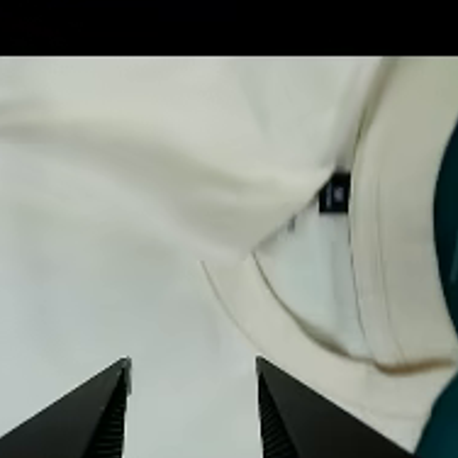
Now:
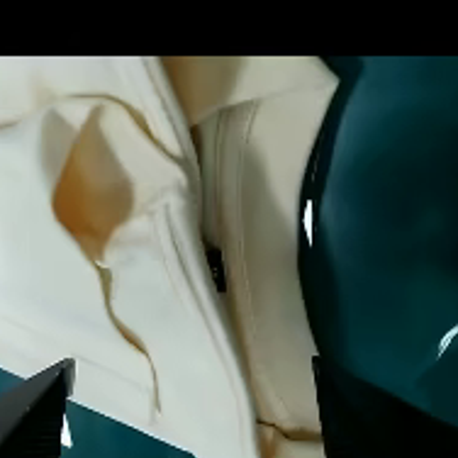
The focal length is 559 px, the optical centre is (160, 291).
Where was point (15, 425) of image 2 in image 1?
on the gripper
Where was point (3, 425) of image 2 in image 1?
on the gripper
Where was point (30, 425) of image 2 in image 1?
on the gripper
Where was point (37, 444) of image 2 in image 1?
on the gripper
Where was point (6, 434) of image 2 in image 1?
on the gripper
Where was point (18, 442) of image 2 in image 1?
on the gripper
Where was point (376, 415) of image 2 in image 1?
on the gripper
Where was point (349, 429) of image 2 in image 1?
on the gripper
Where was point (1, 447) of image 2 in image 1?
on the gripper
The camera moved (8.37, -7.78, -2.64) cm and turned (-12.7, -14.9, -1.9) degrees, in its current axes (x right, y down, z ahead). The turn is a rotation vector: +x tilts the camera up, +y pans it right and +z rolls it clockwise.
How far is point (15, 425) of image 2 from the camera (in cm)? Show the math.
Match in image 1: it moves with the camera, so can't triangulate
Depth ≈ 12.4 cm
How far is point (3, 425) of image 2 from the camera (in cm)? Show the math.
Match in image 1: it moves with the camera, so can't triangulate
Depth ≈ 12.2 cm
